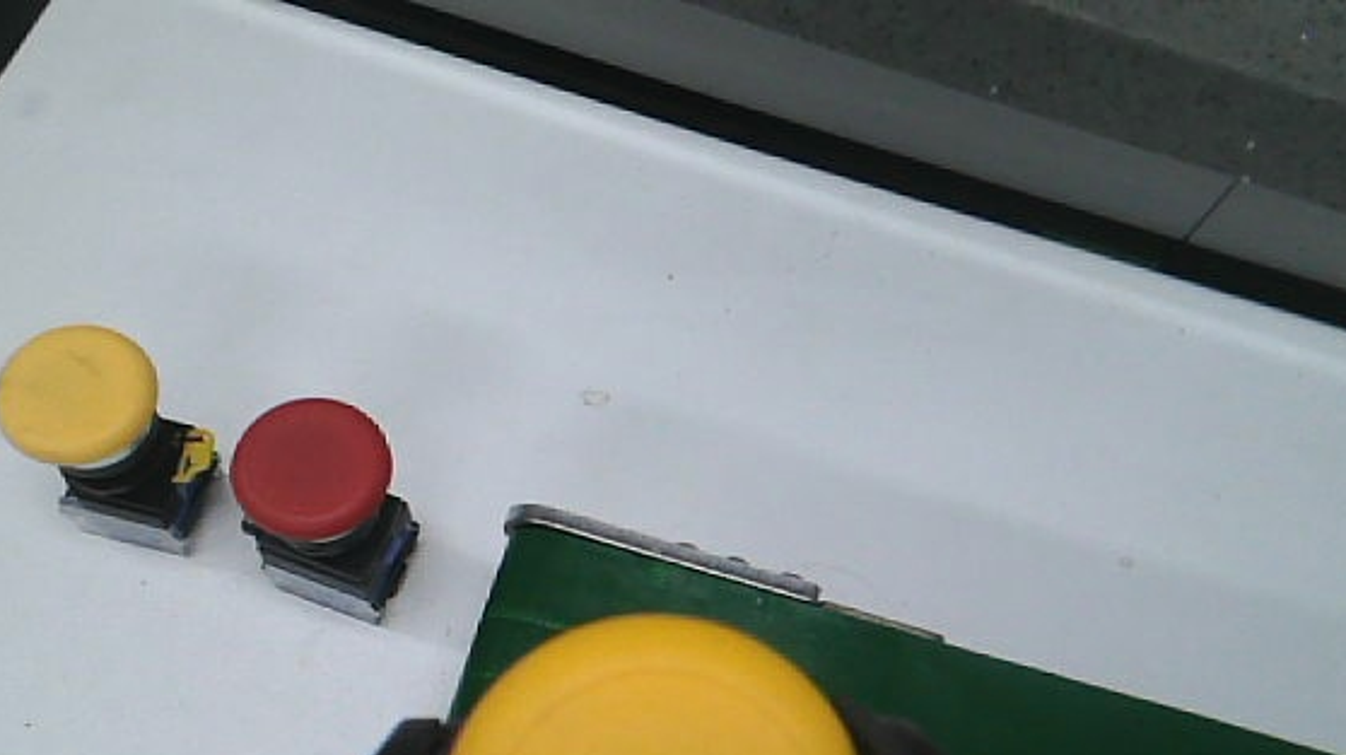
Question: Determine whether the red button seen at <312, 469> is narrower than 9cm. Answer yes or no.
Answer: yes

